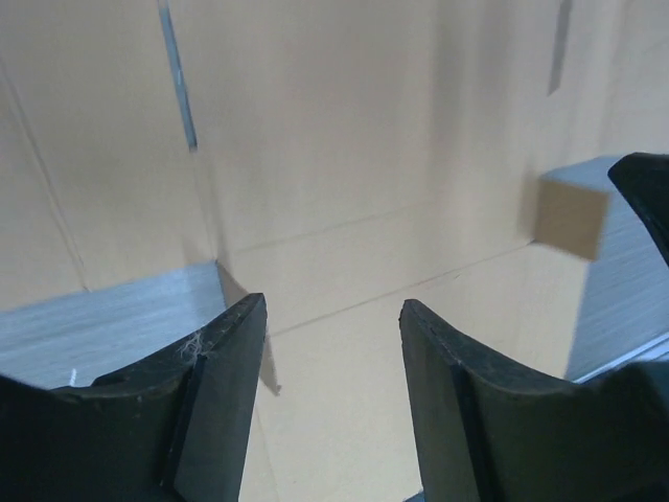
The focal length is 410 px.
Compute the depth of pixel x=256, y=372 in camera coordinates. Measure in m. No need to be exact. ~0.13 m
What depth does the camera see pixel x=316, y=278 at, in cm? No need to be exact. ~26 cm
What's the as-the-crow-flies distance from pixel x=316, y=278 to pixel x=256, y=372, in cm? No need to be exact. ~13 cm
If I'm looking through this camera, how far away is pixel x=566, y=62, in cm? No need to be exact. ~29 cm
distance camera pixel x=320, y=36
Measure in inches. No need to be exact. ~8 in
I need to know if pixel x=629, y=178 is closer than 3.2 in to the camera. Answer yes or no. no
